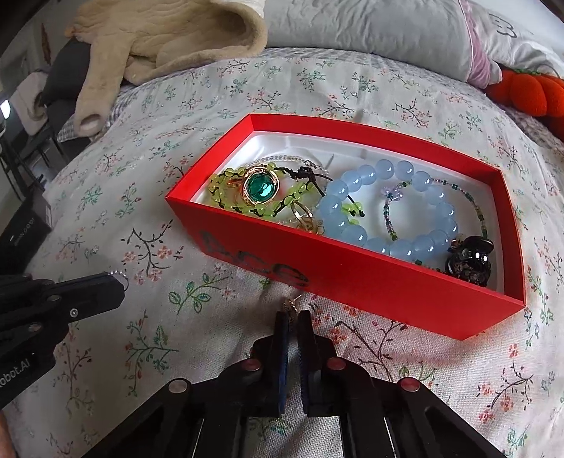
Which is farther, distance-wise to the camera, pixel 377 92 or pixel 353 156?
pixel 377 92

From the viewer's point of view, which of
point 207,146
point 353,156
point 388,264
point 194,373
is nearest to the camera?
point 388,264

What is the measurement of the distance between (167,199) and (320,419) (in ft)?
0.439

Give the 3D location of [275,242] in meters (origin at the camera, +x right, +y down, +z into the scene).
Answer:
(-0.003, 0.006, 0.100)

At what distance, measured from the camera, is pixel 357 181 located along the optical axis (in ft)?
0.401

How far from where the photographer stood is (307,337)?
91 millimetres

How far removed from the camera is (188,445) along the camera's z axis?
43mm

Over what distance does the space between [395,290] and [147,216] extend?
0.622 feet

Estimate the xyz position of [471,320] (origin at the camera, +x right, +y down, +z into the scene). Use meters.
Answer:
(0.086, 0.039, 0.076)

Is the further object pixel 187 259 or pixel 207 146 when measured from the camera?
pixel 207 146

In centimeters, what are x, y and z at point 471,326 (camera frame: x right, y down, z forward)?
(9.1, 4.4, 8.0)

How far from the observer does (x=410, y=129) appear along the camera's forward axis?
0.256 meters

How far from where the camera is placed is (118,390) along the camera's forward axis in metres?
0.097

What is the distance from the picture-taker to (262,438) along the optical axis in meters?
0.081

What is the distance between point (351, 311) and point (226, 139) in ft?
0.429

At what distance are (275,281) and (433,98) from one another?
0.347 metres

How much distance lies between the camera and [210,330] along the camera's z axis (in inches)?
4.87

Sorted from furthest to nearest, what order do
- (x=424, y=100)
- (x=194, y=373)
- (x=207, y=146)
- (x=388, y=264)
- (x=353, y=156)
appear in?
(x=424, y=100)
(x=207, y=146)
(x=353, y=156)
(x=194, y=373)
(x=388, y=264)

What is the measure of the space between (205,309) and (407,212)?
126 mm

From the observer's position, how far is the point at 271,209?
0.119 meters

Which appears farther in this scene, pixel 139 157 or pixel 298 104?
pixel 298 104

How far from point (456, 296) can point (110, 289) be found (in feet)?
0.559

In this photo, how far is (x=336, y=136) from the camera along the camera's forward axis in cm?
14.5
